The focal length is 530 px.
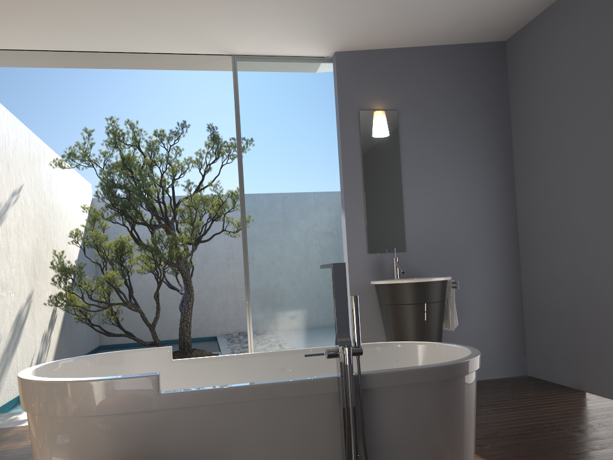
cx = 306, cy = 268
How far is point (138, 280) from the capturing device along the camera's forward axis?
32.9 feet

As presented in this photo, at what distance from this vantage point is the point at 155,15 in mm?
3837

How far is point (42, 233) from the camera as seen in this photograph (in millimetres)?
6628

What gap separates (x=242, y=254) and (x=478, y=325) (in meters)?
6.29

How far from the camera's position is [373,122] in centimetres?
470

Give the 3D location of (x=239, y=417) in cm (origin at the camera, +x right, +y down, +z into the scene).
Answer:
(-26, 58, 204)

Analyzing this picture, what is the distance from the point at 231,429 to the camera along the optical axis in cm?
204

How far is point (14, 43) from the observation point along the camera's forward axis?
4.14 metres

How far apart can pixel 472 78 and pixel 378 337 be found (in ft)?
8.37

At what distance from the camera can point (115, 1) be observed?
3.62 metres

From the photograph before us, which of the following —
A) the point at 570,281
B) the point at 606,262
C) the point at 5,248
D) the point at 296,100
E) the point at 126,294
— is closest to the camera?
the point at 606,262

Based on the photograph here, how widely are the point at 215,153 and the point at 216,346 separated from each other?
356cm

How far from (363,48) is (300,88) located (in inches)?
25.6

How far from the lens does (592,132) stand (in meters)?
3.98

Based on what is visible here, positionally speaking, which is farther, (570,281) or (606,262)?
(570,281)

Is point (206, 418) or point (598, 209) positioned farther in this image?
point (598, 209)

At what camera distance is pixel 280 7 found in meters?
3.83

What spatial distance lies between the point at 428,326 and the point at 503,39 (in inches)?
113

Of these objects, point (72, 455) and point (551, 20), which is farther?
point (551, 20)

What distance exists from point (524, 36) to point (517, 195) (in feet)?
4.60

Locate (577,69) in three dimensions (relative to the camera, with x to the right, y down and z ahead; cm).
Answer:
(209, -154, 409)

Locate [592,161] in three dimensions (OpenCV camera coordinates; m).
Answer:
(2.15, -0.81, 3.99)

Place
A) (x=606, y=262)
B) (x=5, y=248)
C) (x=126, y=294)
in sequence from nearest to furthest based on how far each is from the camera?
(x=606, y=262), (x=5, y=248), (x=126, y=294)
